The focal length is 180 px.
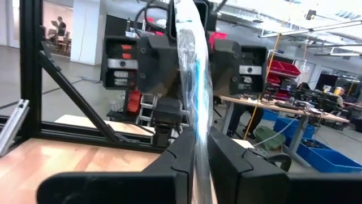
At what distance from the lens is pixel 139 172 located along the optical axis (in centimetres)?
3.5

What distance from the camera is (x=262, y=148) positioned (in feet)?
9.100

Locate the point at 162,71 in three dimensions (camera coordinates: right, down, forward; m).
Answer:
(-0.020, -0.032, 0.188)

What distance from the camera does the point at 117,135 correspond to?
533 millimetres

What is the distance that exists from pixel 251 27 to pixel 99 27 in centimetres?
380.6

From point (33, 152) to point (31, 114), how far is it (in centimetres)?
10.4

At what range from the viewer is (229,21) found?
467.2 cm

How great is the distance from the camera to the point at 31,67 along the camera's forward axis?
0.447 metres

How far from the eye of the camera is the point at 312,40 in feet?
15.249

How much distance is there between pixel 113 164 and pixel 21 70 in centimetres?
32.3

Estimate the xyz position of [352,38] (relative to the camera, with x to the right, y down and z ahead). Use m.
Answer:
(4.130, -1.546, 4.387)

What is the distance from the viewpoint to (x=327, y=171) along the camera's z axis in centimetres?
237.2

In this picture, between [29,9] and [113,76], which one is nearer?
[113,76]

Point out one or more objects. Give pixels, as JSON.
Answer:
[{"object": "wrapped toothbrush", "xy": [195, 85]}]

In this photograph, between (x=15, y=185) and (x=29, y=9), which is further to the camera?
(x=29, y=9)

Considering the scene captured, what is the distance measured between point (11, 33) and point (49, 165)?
5.772 m

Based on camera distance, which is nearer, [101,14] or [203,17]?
[203,17]

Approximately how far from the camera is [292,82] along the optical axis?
148.58 inches
